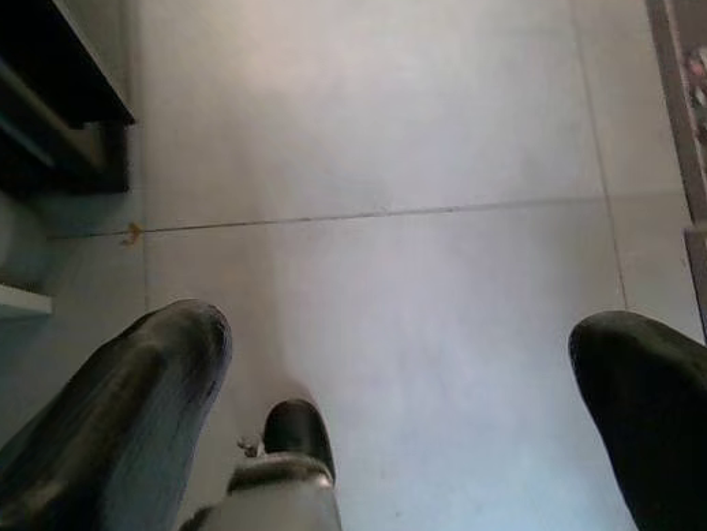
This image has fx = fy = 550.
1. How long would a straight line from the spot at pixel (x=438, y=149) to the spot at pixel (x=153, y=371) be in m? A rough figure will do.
approx. 0.62m
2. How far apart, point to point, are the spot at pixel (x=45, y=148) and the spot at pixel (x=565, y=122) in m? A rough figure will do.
approx. 0.58m
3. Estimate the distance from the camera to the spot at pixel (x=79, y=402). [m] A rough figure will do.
approx. 0.06m
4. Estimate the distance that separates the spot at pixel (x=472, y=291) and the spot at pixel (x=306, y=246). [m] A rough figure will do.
approx. 0.20m
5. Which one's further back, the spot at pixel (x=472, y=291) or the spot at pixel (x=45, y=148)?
the spot at pixel (x=472, y=291)
